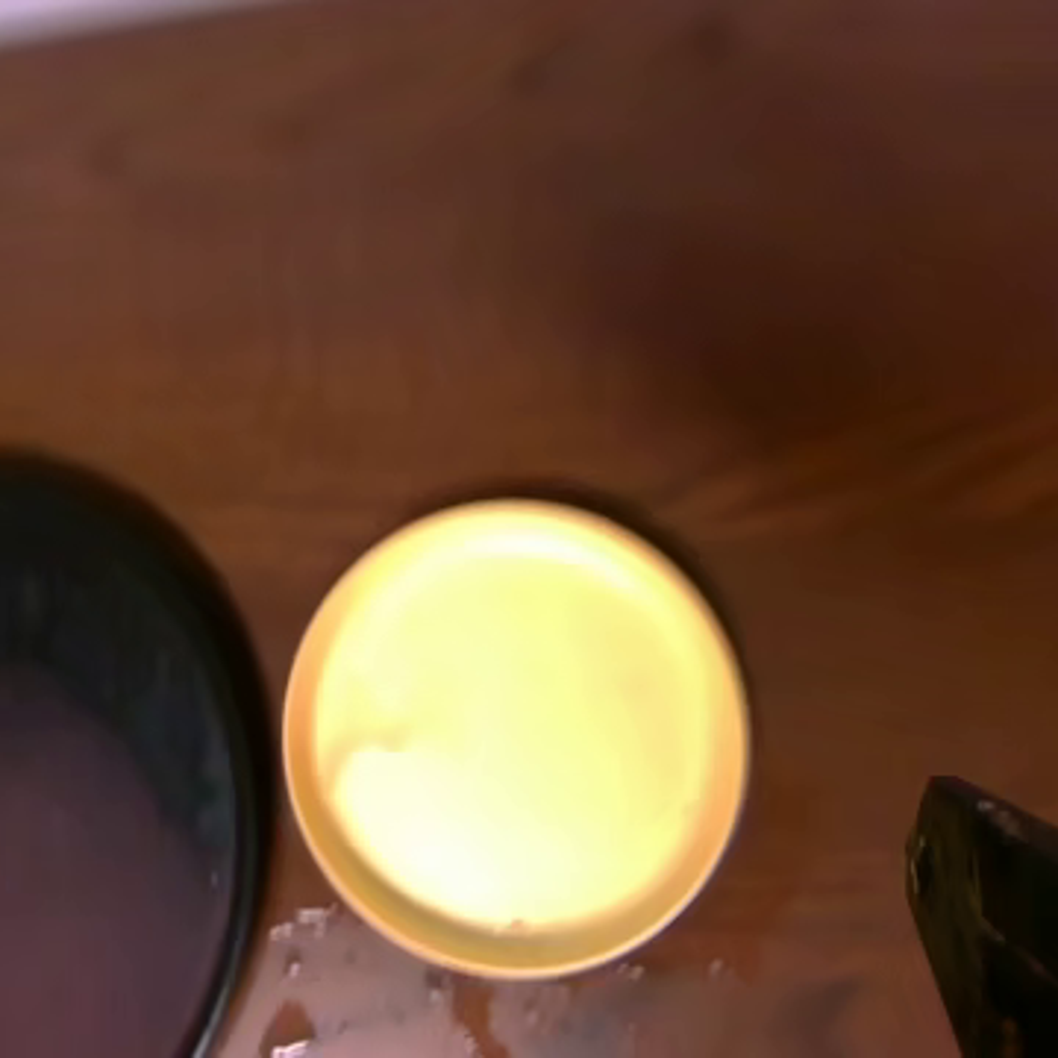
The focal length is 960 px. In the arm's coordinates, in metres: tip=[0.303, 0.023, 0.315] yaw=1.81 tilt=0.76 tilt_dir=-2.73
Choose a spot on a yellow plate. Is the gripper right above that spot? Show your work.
Yellow plate: at (518, 730)
Going straight down, the gripper lands at: (537, 848)
Error right in the picture ≈ -0.007 m
Error up in the picture ≈ 0.049 m
Picture right, in the arm's axes = (cos(yaw), sin(yaw)) = (cos(1.81), sin(1.81)) = (-0.237, 0.972)
Picture up, in the arm's axes = (-sin(yaw), cos(yaw)) = (-0.972, -0.237)
Move = error right × picture right + error up × picture up = -0.007 × (-0.237, 0.972) + 0.049 × (-0.972, -0.237) = (-0.046, -0.018) m
New position = tip + move = (0.303, 0.023) + (-0.046, -0.018) = (0.257, 0.005) m
Distance to move = √((-0.046)² + (-0.018)²) = 0.049 m
Lined up (within 0.02 m)? 0.049 ≥ 0.02, so no
